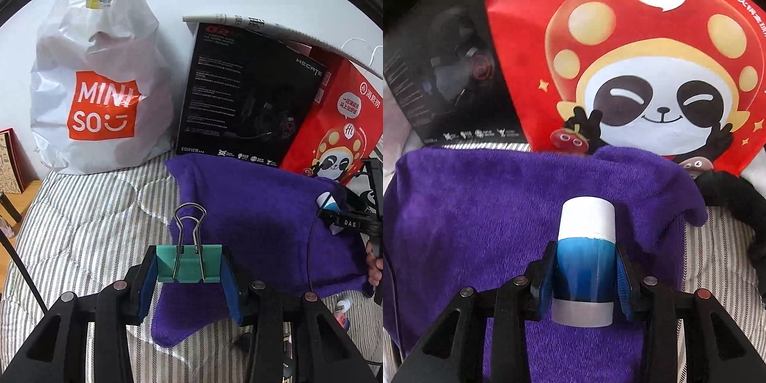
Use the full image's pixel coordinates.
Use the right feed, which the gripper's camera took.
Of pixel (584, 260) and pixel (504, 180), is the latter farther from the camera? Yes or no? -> Yes.
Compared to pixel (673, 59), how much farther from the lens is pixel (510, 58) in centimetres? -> Roughly 2.5 cm.
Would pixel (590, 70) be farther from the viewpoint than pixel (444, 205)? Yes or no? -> No.
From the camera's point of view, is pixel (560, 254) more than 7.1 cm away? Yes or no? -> Yes.
